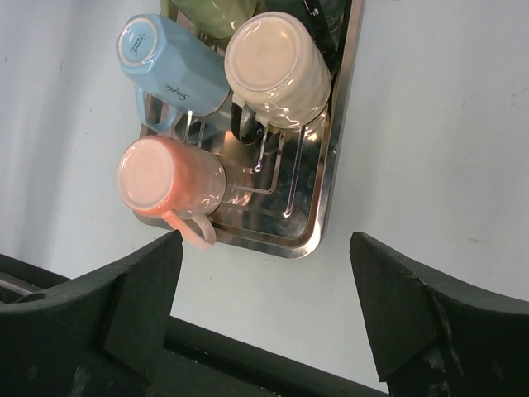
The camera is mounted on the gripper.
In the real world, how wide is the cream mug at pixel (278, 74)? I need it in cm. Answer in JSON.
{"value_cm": 8.8}

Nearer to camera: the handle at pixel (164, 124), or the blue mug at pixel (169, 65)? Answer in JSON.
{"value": "blue mug"}

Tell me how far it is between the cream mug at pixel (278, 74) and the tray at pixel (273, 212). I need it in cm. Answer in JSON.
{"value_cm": 15.0}

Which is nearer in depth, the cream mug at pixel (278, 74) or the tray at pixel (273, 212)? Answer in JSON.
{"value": "cream mug"}

